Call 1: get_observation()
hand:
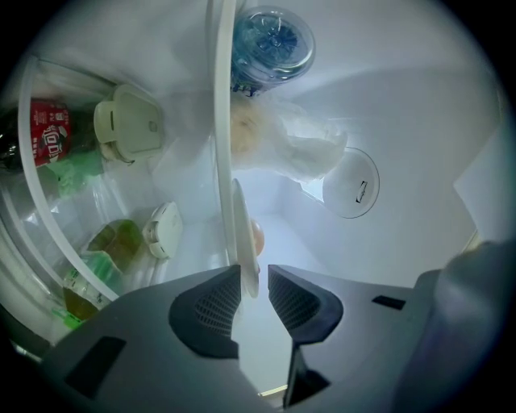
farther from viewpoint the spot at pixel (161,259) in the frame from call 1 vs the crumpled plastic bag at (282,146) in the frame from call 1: the spot at pixel (161,259) in the frame from call 1
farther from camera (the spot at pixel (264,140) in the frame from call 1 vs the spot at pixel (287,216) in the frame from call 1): the spot at pixel (287,216) in the frame from call 1
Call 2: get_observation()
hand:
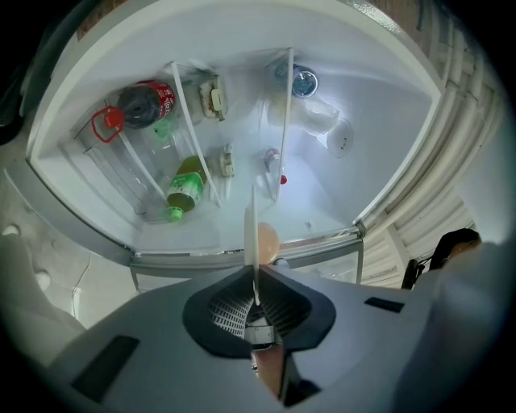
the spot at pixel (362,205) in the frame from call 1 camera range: 160 millimetres
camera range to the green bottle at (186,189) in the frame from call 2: 336 millimetres
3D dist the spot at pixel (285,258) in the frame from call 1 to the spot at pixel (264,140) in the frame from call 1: 264 millimetres
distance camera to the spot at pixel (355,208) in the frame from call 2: 308 millimetres
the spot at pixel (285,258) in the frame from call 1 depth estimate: 286 millimetres
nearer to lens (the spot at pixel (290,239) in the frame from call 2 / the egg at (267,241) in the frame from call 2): the egg at (267,241) in the frame from call 2
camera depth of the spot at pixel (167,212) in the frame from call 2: 319 millimetres
